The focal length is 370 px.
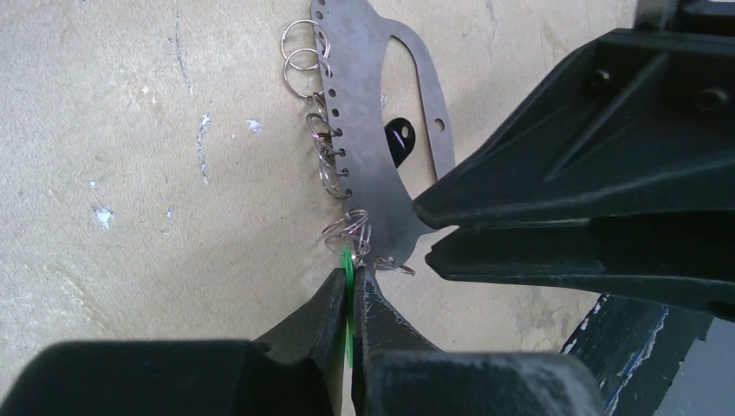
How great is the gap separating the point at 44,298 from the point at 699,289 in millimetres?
209

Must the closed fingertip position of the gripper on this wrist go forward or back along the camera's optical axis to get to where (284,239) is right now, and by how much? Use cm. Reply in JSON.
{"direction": "forward", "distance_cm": 2.7}

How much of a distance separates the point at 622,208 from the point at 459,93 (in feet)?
0.535

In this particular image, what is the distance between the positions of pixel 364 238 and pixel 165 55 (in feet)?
0.397

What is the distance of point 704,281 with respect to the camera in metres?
0.098

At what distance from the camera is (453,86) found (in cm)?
23.3

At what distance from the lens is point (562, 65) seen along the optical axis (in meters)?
0.117

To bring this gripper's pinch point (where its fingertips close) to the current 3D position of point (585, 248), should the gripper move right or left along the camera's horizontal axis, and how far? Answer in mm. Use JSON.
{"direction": "right", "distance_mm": 72}

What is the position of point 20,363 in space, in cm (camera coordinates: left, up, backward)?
(12.2, -5.3, -12.8)

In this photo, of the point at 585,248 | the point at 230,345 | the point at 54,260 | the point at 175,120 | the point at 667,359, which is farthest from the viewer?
the point at 667,359

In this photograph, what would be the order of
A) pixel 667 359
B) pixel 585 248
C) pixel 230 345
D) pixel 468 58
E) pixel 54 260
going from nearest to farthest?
pixel 230 345
pixel 585 248
pixel 54 260
pixel 468 58
pixel 667 359

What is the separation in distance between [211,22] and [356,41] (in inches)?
2.88

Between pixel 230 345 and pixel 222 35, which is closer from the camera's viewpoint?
pixel 230 345

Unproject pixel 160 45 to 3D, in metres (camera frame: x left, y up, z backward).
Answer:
(0.090, 0.070, -0.156)

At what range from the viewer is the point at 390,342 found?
7.7 centimetres

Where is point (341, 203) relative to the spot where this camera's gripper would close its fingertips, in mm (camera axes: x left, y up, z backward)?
(8, 29, -42)

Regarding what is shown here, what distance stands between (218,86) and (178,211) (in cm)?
5.9

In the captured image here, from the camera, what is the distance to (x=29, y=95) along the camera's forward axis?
0.134 metres

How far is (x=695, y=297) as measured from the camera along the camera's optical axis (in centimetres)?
10.3

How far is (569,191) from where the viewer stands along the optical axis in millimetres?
91

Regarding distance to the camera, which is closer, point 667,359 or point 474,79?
point 474,79

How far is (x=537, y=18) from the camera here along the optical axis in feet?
0.910

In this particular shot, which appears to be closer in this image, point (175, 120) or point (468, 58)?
point (175, 120)

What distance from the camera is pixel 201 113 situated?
162 mm

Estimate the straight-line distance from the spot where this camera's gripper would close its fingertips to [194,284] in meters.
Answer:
0.068

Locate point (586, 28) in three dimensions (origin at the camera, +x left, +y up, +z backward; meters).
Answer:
(-0.178, 0.153, -0.307)

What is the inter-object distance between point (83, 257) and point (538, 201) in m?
0.159
